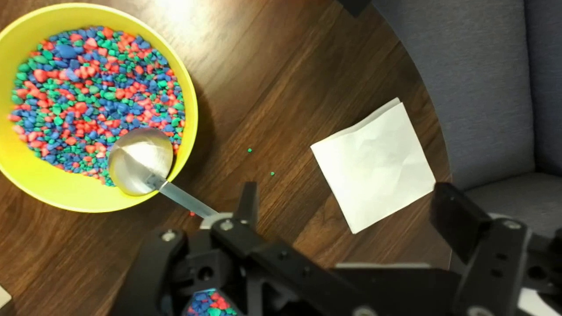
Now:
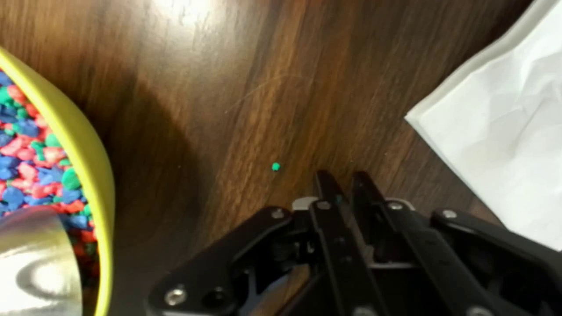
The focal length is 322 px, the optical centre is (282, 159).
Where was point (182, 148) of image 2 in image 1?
[211, 128]
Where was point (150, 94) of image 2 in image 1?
[206, 101]
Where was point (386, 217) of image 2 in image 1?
on the gripper
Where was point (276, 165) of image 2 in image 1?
[250, 149]
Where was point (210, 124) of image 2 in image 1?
[227, 122]
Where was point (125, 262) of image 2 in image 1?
hidden
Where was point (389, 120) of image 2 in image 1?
[303, 145]
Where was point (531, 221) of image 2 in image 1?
[352, 210]
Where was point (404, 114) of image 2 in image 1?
[310, 145]
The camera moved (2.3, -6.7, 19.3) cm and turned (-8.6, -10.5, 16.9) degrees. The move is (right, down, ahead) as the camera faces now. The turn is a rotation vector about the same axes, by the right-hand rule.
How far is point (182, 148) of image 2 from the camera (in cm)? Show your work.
Match in image 1: (211, 128)
Lens distortion: small
Corrected for the turn = (211, 128) rotated by (8.6, 10.5, -16.9) degrees = (257, 94)
Parallax in x = 257 − 182 = 75 px
Pixels from centre = 257 − 282 = -25 px
Depth = (focal length × move right − pixels from centre × move ahead) ÷ parallax = (322 × 2.3 − (-25) × 19.3) ÷ 75 = (740.6 − (-482.5)) ÷ 75 = 1223.1 ÷ 75 = 16.3 cm
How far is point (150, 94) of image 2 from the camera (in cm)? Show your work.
Match in image 1: (206, 101)
Lens distortion: small
Corrected for the turn = (206, 101) rotated by (8.6, 10.5, -16.9) degrees = (244, 69)
Parallax in x = 244 − 150 = 94 px
Pixels from centre = 244 − 282 = -38 px
Depth = (focal length × move right − pixels from centre × move ahead) ÷ parallax = (322 × 2.3 − (-38) × 19.3) ÷ 94 = (740.6 − (-733.4)) ÷ 94 = 1474 ÷ 94 = 15.7 cm
